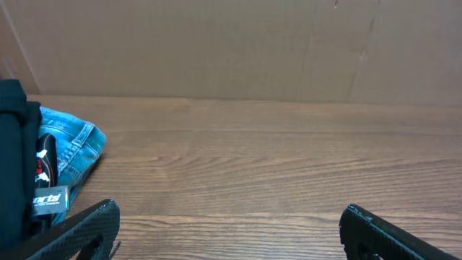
From the wrist camera, does the dark cloth @ (x=19, y=112) show up left or right of the gripper?
(1) left (2) right
(1) left
Let me know the depth of the dark cloth @ (x=19, y=112).
(1) 36.1 centimetres (2) 51.8 centimetres (3) 25.2 centimetres
(3) 25.2 centimetres
